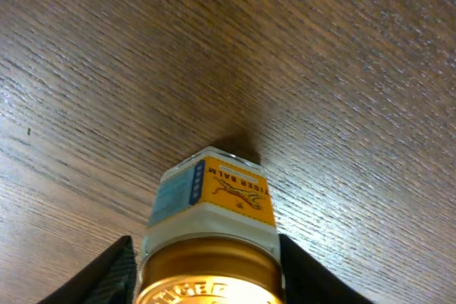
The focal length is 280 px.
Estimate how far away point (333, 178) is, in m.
0.107
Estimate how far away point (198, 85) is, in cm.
9.0
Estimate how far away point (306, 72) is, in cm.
8.6
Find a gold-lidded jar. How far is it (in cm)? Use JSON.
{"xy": [209, 269], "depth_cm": 6.2}
